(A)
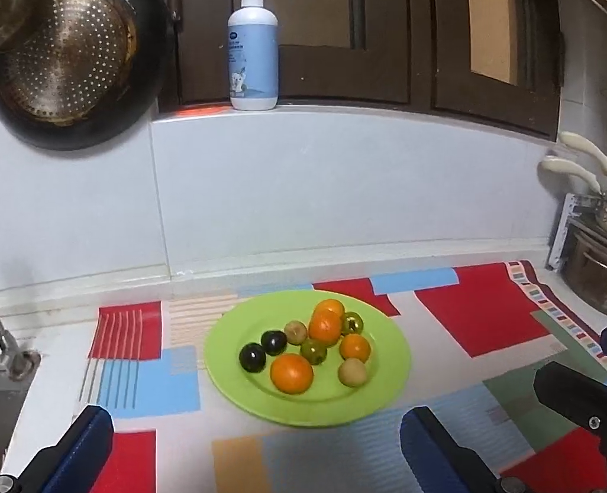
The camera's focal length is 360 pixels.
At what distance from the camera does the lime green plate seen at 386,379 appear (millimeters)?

335 millimetres

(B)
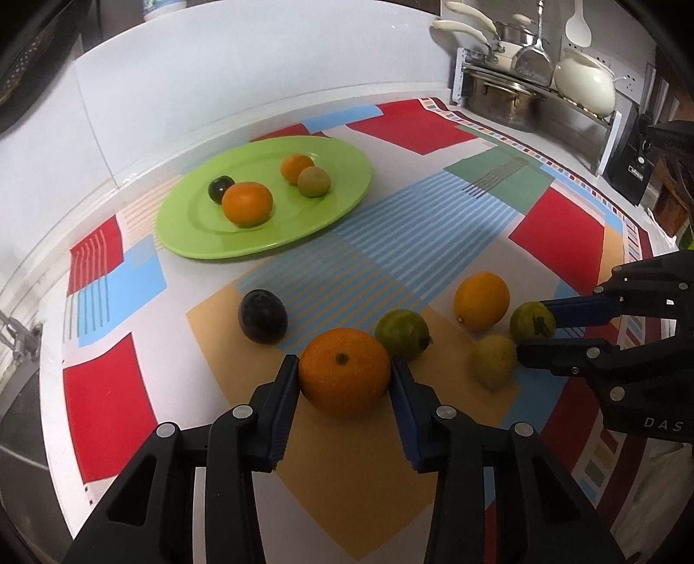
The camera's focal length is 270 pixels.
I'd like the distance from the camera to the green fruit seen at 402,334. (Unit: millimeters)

123 millimetres

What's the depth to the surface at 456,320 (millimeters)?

152 millimetres

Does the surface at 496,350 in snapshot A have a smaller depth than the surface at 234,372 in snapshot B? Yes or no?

no

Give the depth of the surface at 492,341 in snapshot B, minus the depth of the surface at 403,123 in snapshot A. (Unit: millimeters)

-339 millimetres

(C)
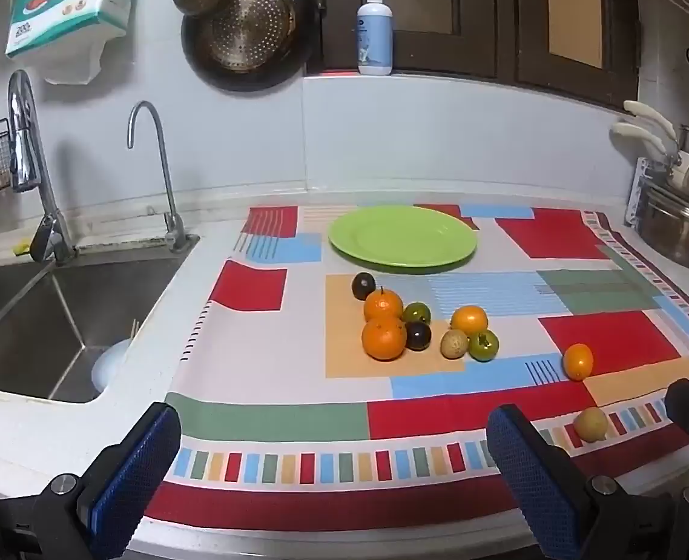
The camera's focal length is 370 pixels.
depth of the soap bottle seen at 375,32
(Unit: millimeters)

516 millimetres

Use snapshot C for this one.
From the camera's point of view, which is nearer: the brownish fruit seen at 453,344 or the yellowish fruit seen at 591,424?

the yellowish fruit

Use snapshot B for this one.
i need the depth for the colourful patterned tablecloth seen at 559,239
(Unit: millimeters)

197 millimetres

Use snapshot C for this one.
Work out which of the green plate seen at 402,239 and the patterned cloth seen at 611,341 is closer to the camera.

the patterned cloth

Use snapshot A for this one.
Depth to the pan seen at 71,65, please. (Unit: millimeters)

283 millimetres

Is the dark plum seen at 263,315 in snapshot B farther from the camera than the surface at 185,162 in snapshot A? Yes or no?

no

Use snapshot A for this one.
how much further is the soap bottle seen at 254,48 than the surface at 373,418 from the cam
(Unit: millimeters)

71 millimetres

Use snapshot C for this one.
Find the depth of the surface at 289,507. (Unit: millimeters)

207 millimetres

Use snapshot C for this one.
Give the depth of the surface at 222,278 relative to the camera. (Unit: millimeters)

437 millimetres

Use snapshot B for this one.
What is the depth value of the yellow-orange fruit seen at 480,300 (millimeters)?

130 millimetres

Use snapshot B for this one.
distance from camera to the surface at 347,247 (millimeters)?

191 millimetres

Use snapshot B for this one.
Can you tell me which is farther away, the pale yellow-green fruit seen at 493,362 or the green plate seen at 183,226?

the green plate

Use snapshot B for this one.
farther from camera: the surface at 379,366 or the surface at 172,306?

the surface at 172,306

